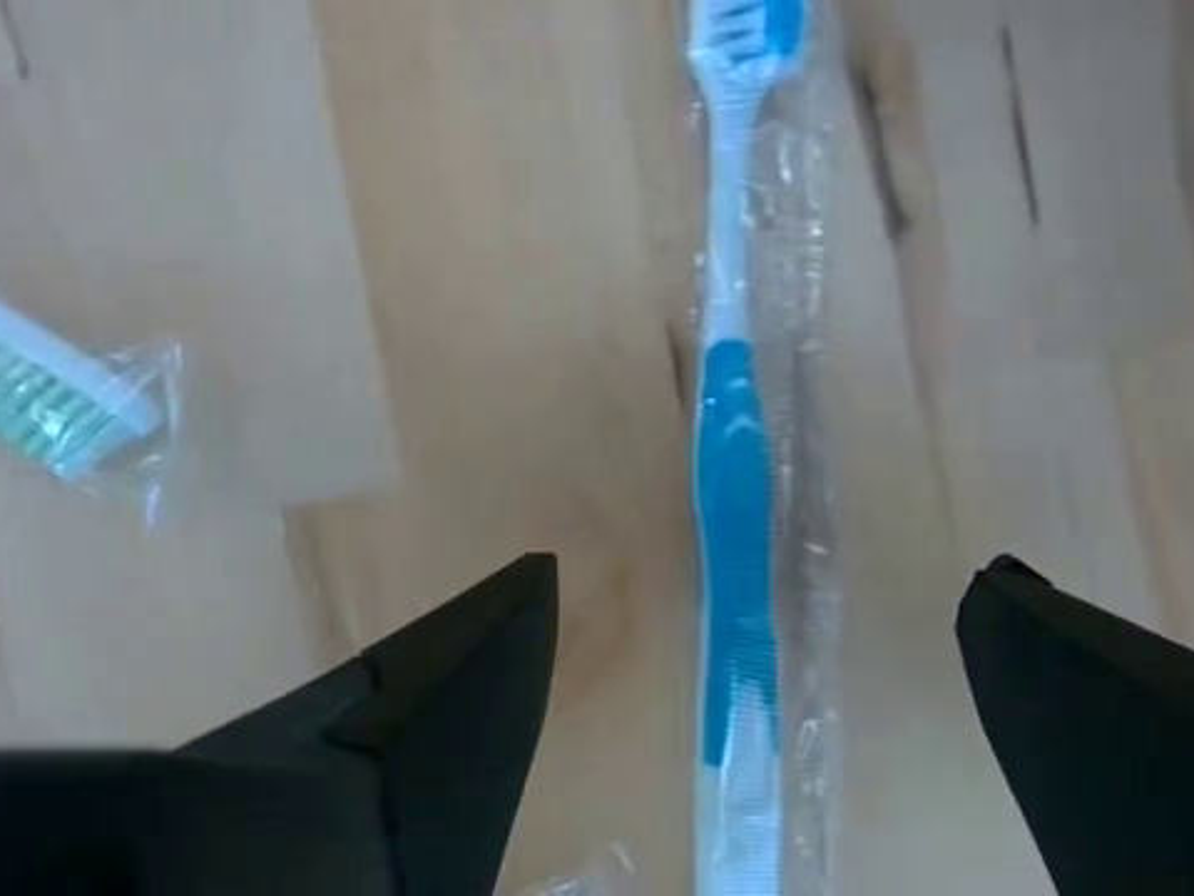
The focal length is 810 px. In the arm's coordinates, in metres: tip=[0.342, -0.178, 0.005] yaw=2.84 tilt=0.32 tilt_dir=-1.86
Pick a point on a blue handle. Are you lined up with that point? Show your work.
Blue handle: at (730, 431)
Going straight down, the gripper lands at: (756, 576)
Gap right in the image ≈ -0.004 m
Gap up in the image ≈ 0.021 m
Image right, in the arm's axes = (cos(yaw), sin(yaw)) = (cos(2.84), sin(2.84)) = (-0.955, 0.297)
Image up, in the arm's axes = (-sin(yaw), cos(yaw)) = (-0.297, -0.955)
Move = gap right * image right + gap up * image up = -0.004 * (-0.955, 0.297) + 0.021 * (-0.297, -0.955) = (-0.002, -0.021) m
Target = tip + move = (0.342, -0.178) + (-0.002, -0.021) = (0.340, -0.199) m
Distance to move = sqrt((-0.002)^2 + (-0.021)^2) = 0.021 m
Lined up (within 0.02 m)? 0.021 >= 0.02, so no
